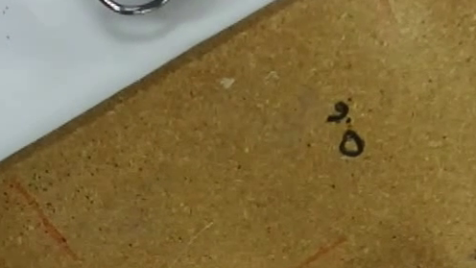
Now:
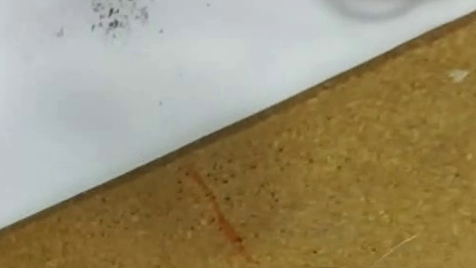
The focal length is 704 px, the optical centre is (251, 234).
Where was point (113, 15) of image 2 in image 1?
out of view
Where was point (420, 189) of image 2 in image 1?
[211, 182]
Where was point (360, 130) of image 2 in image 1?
[153, 135]
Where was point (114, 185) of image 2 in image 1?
out of view
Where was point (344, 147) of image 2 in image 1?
[141, 151]
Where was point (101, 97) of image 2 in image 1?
out of view
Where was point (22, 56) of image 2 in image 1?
out of view
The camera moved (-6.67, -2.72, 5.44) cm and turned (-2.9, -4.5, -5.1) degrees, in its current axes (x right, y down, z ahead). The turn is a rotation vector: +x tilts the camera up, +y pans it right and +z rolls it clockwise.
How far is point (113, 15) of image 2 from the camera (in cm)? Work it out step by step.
In image 1: out of view, so can't triangulate
Estimated depth ≈ 31.8 cm
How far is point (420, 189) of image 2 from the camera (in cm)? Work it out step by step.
In image 1: (211, 182)
Lens distortion: small
Without the rotation = (211, 182) rotated by (2.9, 4.5, 5.1) degrees = (273, 145)
Disparity in x = 273 - 420 = -147 px
Pixels from centre = 273 - 251 = 22 px
Depth = (focal length · move right - pixels from centre · move ahead) / disparity = (704 · (-6.67) - 22 · 5.44) / (-147) = (-4695.68 - 119.68) / (-147) = -4815.36 / (-147) = 32.8 cm
